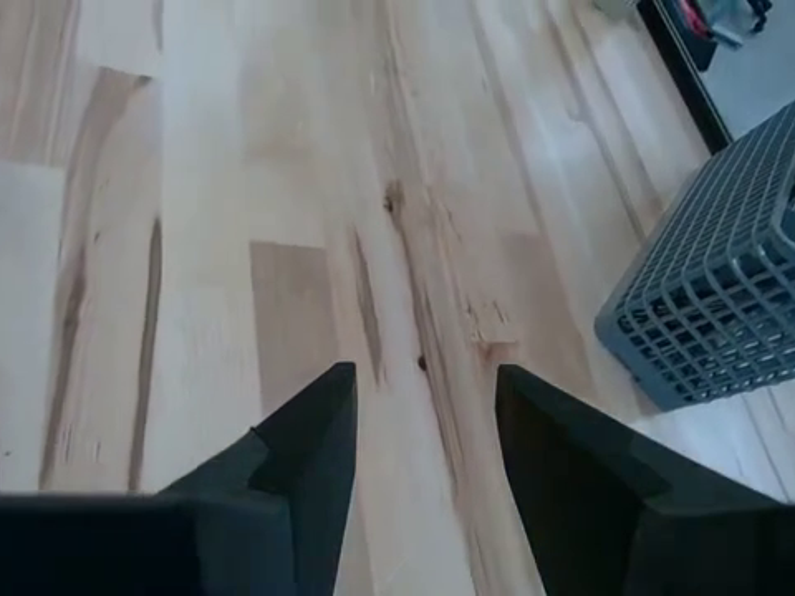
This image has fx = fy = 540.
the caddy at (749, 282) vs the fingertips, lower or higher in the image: higher
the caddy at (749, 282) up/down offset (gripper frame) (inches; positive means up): -1.7
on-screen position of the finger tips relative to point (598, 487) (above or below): above
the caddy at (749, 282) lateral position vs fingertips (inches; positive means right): 7.7
